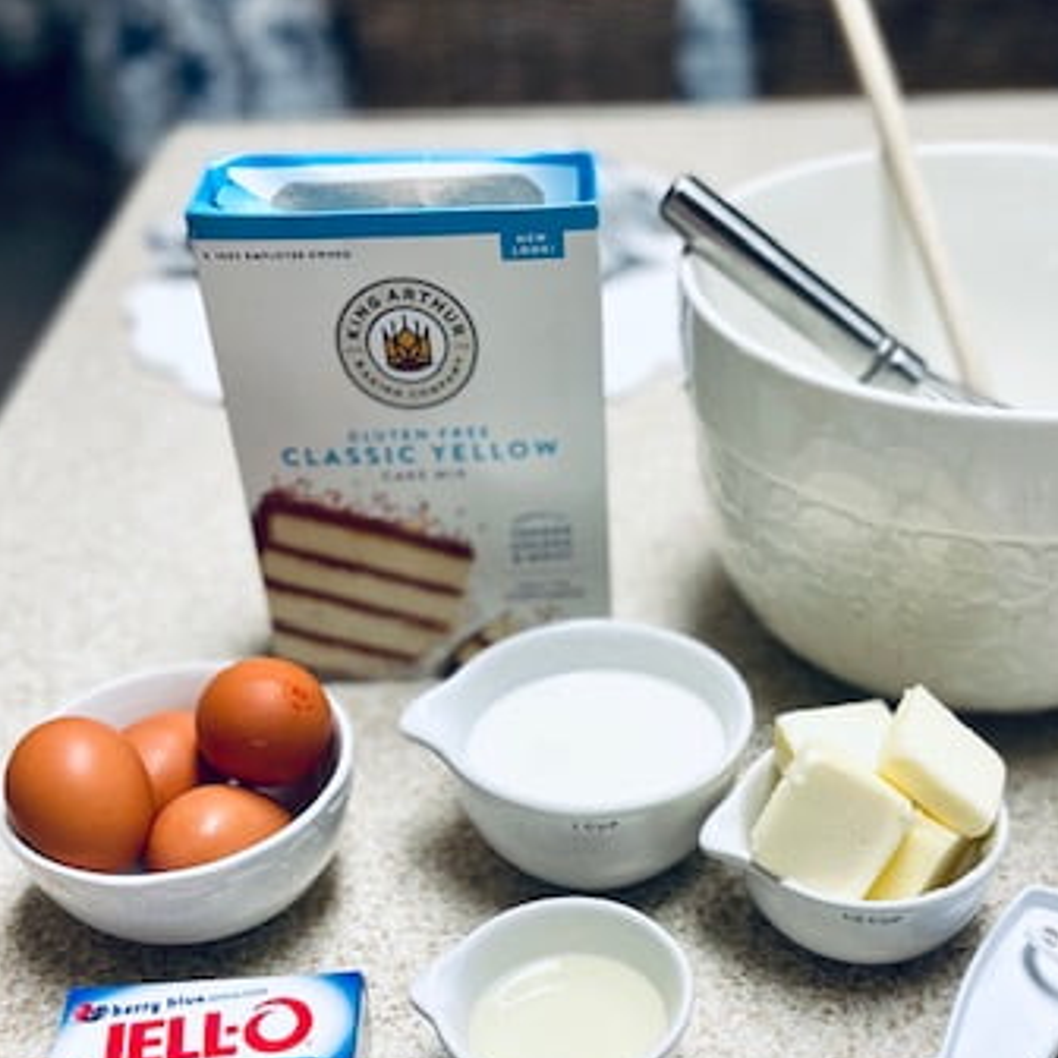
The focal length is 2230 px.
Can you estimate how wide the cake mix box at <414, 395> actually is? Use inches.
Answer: Around 6.1 inches.
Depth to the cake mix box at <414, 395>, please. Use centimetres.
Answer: Around 67.3 centimetres.
